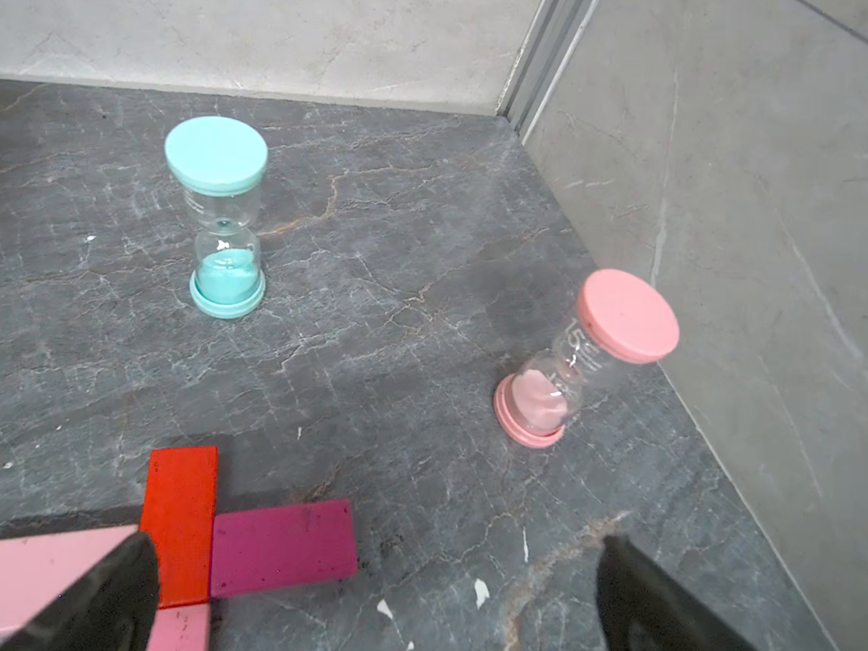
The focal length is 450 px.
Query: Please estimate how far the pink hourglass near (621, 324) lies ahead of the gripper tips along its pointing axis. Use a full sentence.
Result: The approach-axis offset between the TCP and the pink hourglass near (621, 324) is 0.104 m.
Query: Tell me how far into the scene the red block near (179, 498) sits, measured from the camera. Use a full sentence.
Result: The distance between the lens and the red block near (179, 498) is 0.193 m.
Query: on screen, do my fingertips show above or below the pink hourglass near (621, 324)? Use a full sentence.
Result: In the shot, the fingertips are below the pink hourglass near (621, 324).
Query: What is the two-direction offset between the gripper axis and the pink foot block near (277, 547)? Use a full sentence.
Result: Aligning the claw with the pink foot block near (277, 547) in the gripper's own frame takes 0.047 m to the left and 0.085 m down.
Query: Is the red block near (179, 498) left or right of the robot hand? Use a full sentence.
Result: Compared with the jaws, the red block near (179, 498) is off to the left.
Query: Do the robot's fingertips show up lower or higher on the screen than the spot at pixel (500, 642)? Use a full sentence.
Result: In the frame, the robot's fingertips appear higher than the spot at pixel (500, 642).
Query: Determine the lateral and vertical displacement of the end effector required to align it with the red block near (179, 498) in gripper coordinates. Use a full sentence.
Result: To line the gripper up with the red block near (179, 498) in its own frame, it should move 0.090 m to the left and 0.069 m down.
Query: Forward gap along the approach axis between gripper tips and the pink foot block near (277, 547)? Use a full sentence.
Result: In the gripper's forward direction, the gap from the tips to the pink foot block near (277, 547) measures 0.064 m.
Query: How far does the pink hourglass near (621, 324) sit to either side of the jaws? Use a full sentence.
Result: Relative to the jaws, the side-to-side position of the pink hourglass near (621, 324) is 0.100 m to the right.
